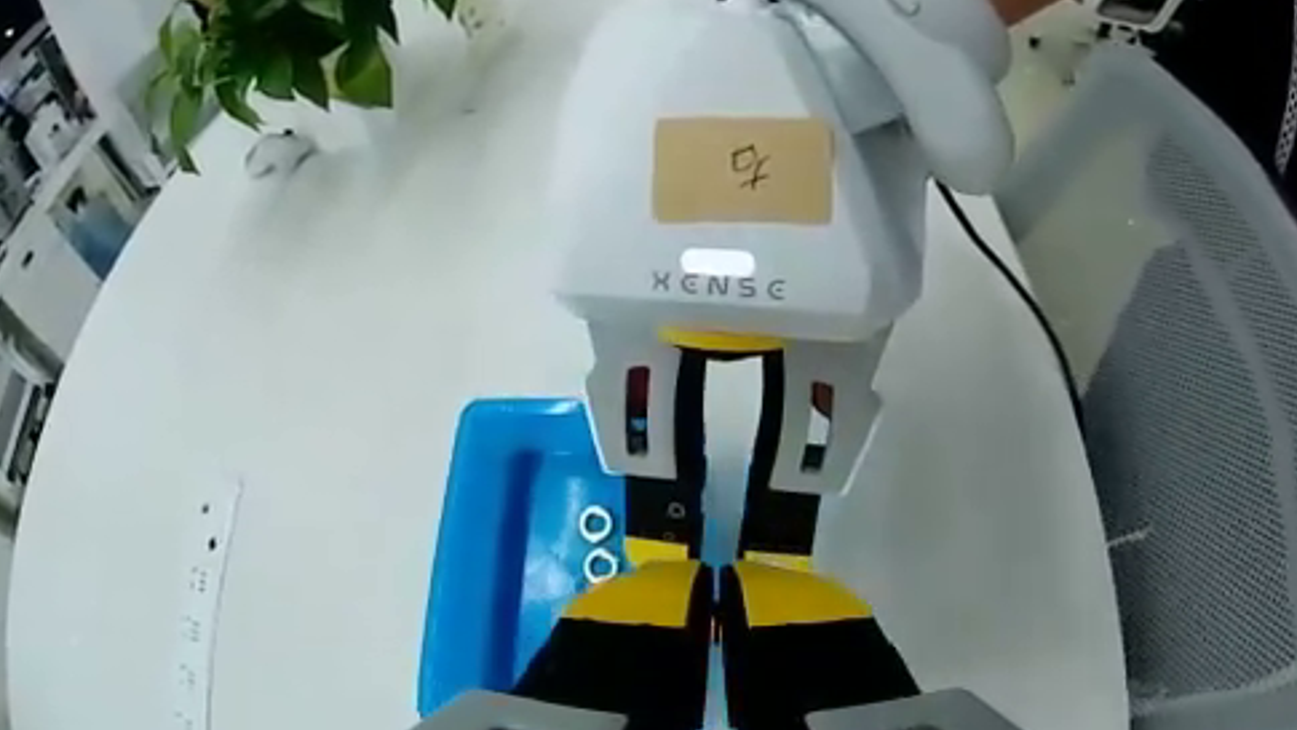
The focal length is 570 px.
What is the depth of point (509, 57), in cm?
60.3
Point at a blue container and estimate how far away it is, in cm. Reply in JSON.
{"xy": [525, 479], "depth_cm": 29.4}
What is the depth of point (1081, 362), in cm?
34.6
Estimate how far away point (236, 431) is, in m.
0.33
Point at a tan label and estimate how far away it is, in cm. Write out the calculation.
Location: (720, 169)
Endpoints: (653, 171), (830, 171)
Size in pixels = 830 - 653 = 177 px
Physical size: about 2.6 cm
Distance from the camera = focal length * physical size / size in pixels = 570 * 2.6 / 177 = 8.4 cm
